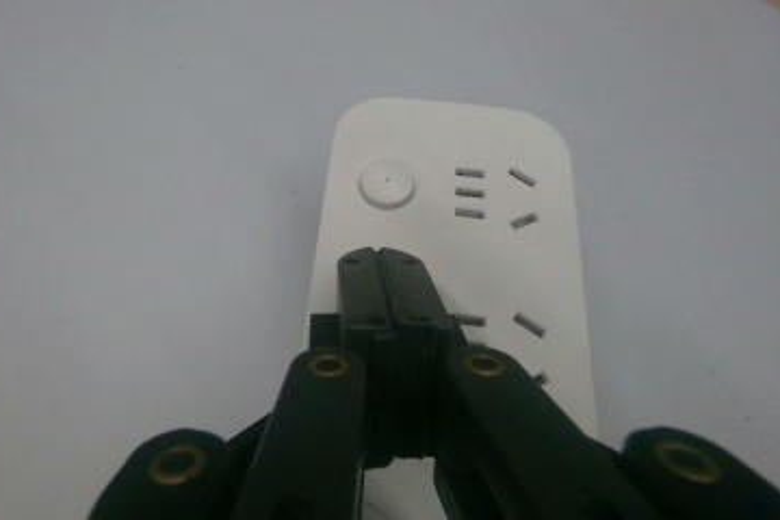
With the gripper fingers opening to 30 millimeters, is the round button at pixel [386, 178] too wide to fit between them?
no

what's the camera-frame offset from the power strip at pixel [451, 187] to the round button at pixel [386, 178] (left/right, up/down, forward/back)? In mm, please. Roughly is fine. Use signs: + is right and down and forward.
[-18, -2, -1]

